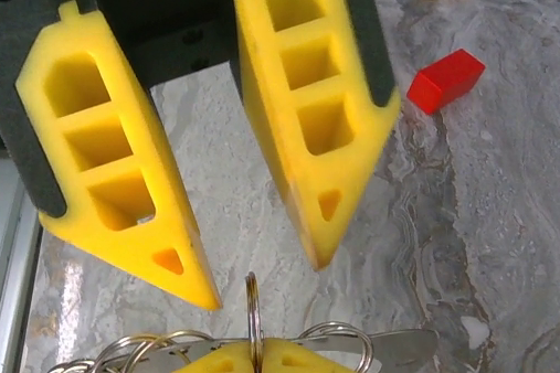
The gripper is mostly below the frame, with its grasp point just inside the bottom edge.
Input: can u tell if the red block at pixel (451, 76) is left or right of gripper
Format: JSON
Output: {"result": "right"}
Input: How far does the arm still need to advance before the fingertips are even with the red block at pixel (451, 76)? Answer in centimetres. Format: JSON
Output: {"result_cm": 31.0}
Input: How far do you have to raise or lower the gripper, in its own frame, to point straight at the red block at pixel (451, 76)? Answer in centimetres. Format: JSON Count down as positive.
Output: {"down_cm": -1.2}
